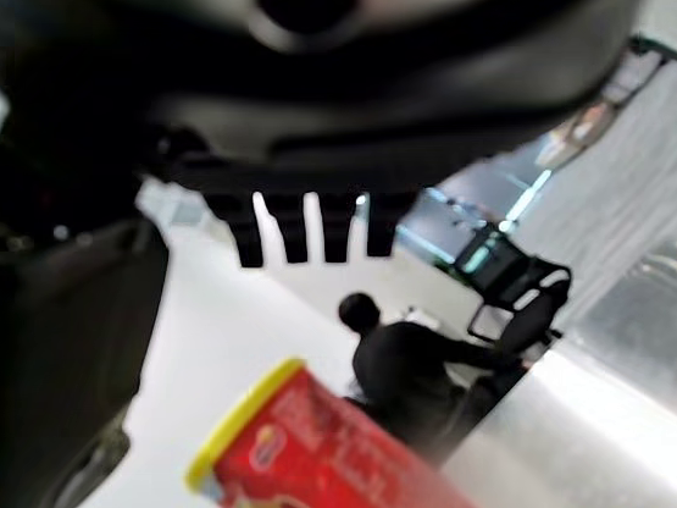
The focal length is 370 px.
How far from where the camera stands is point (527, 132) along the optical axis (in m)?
0.054

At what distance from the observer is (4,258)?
0.045 metres

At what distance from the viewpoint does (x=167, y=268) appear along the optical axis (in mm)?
74

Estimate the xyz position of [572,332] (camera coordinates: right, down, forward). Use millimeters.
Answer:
(286, 97, 454)

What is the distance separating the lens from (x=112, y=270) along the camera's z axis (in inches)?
2.36

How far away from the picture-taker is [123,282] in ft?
0.206

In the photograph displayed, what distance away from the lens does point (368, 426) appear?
0.461ft

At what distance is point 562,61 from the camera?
4.7 cm

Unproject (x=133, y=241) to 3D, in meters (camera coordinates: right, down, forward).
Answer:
(-0.036, -0.002, 0.062)

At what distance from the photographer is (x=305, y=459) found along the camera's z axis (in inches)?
4.97

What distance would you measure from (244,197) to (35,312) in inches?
2.87

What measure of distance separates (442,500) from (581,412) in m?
0.290

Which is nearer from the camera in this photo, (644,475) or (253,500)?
(253,500)

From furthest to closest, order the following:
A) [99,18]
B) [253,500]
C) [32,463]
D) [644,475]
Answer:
[644,475]
[253,500]
[32,463]
[99,18]

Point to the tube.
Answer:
(339, 481)

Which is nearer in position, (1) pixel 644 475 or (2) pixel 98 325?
(2) pixel 98 325

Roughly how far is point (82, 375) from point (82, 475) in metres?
0.031

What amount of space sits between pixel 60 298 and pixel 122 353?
2.1cm
